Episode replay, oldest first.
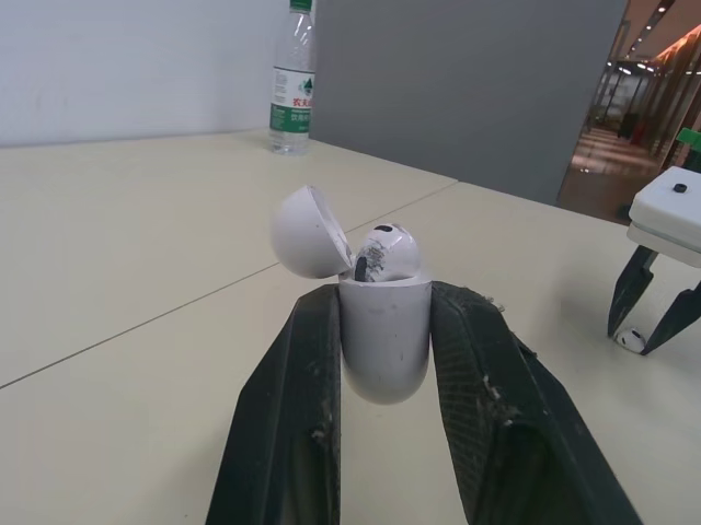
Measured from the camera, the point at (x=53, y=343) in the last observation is 0.222 meters away.
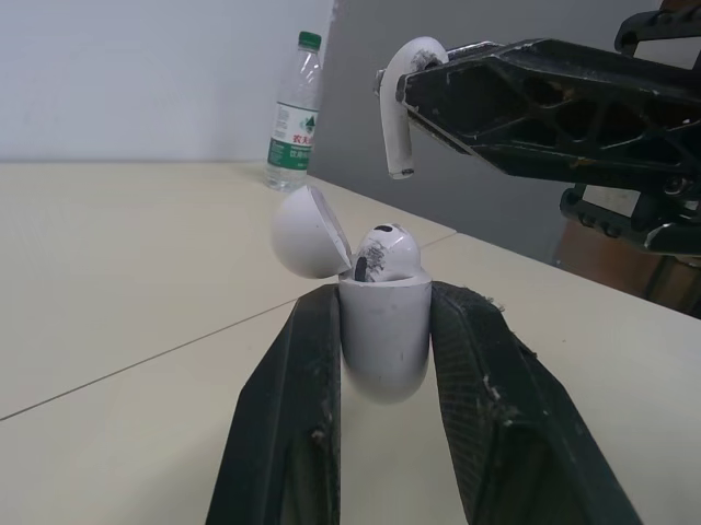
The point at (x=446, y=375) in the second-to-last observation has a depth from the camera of 0.079 meters.
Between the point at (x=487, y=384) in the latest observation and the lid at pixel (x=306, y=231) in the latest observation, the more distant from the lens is the lid at pixel (x=306, y=231) in the latest observation.
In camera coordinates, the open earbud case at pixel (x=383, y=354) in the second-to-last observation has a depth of 0.087 meters.
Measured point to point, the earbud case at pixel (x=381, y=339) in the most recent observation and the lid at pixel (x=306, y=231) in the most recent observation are 0.027 meters apart.
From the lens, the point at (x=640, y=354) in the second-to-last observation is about 0.291 meters away.
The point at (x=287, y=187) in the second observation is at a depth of 0.656 meters.
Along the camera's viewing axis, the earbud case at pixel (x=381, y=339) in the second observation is 0.087 meters out.
